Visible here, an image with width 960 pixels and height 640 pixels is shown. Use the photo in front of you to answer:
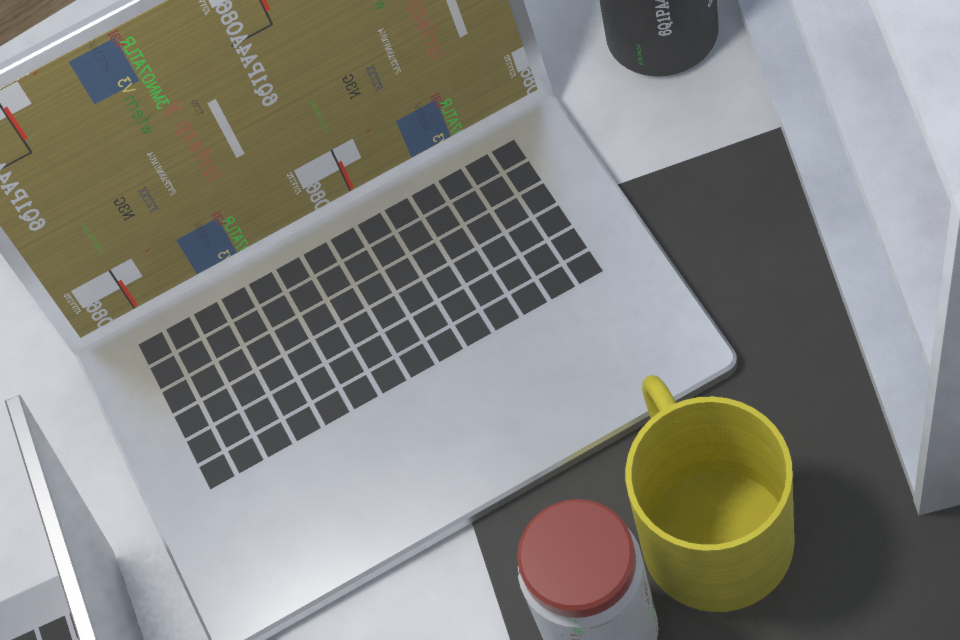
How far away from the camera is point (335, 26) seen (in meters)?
1.020

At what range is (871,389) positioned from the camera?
3.322 ft

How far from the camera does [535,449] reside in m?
1.016

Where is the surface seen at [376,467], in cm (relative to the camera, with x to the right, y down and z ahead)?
(-5.9, 8.5, 102.8)

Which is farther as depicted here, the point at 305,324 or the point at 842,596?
the point at 305,324

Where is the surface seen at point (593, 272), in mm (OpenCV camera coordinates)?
(67, -28, 1062)

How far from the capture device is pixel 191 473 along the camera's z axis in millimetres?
1045

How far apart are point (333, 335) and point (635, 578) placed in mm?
283

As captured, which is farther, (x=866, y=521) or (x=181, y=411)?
(x=181, y=411)

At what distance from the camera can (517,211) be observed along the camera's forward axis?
3.576 feet

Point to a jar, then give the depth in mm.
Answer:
(585, 575), 857 mm

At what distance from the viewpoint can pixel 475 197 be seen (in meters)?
1.100

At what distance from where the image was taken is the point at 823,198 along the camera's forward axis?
1064 mm

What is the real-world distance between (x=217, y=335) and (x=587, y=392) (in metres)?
0.230

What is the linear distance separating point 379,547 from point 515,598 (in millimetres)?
82

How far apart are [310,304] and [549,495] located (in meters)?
0.191

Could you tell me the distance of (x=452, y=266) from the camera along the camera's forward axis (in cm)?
108.1

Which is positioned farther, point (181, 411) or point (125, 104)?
point (181, 411)
